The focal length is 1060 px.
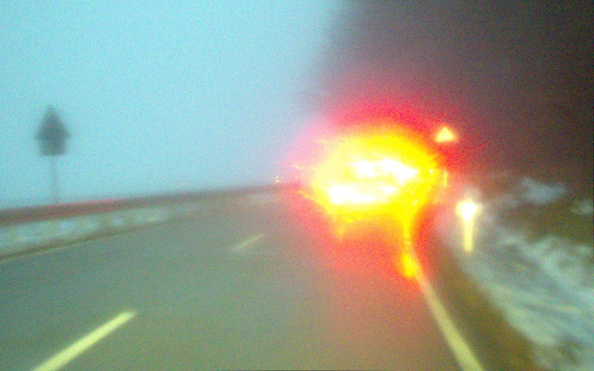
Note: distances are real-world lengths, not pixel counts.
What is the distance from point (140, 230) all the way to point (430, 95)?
842 inches

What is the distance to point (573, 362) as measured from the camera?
8.08m

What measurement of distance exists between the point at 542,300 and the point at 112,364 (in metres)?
5.64

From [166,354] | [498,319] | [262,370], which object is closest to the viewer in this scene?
[262,370]

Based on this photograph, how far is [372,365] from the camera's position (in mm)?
7940

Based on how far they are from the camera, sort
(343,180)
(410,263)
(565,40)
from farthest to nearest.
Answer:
(343,180) → (565,40) → (410,263)

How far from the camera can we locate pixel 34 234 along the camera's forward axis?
2131cm

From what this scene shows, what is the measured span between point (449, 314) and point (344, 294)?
1799 mm

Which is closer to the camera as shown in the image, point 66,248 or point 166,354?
point 166,354

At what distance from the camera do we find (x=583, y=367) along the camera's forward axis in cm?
783

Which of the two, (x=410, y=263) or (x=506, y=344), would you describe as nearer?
(x=506, y=344)

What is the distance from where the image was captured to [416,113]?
4253cm

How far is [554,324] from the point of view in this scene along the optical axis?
9.80 metres

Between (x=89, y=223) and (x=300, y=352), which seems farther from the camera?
(x=89, y=223)

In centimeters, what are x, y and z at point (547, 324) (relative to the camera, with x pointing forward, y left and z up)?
(964, -230, -129)

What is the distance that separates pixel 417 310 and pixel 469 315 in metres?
0.60

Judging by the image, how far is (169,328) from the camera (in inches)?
382

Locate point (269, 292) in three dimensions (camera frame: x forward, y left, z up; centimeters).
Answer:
(1246, 30, -130)

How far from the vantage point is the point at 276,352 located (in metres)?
8.49

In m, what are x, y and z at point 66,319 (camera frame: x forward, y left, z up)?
(10.11, 2.18, -1.31)

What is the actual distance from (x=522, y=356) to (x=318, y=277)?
236 inches

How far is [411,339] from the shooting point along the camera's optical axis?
9197mm

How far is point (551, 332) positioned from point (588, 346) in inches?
23.4
